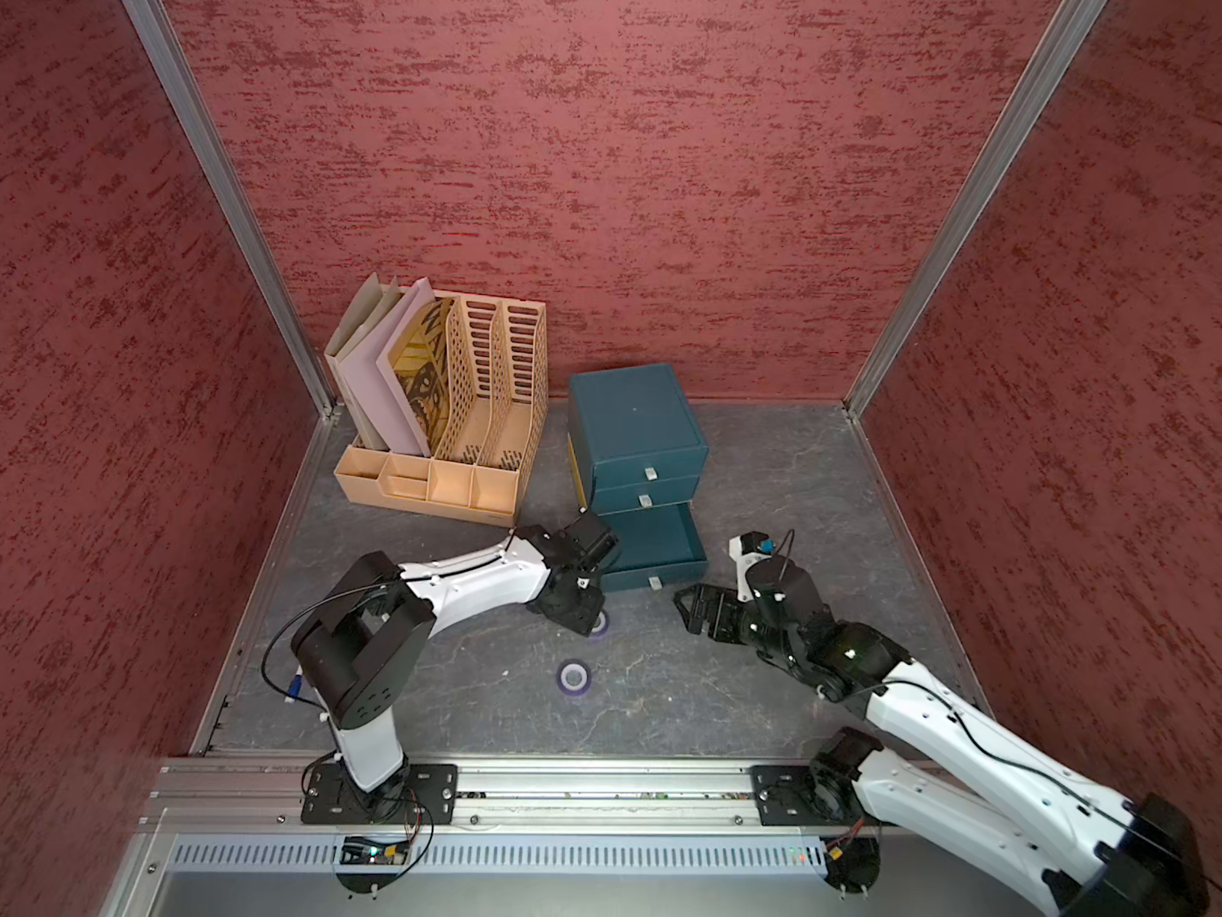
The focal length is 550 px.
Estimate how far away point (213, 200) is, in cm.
88.0
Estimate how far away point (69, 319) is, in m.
0.624
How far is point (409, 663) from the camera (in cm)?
48.3
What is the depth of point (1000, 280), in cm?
87.1
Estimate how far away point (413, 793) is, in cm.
75.1
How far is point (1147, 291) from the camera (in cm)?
64.7
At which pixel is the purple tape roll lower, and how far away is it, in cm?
(573, 677), 85.7 cm
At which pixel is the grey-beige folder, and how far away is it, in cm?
(375, 298), 96.8 cm
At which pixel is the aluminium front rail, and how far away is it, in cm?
(513, 818), 74.8 cm
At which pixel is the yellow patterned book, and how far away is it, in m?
(420, 361), 1.006 m
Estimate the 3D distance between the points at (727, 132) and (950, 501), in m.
0.725
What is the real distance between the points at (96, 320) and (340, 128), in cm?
43.5
